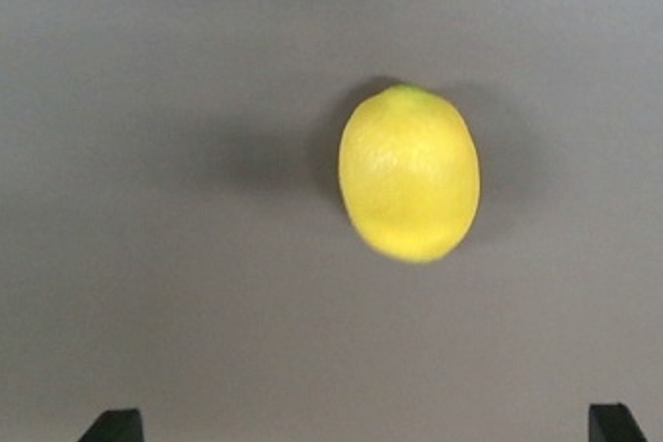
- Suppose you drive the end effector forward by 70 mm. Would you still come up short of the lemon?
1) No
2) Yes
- 2) Yes
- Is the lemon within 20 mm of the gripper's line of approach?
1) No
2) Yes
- 1) No
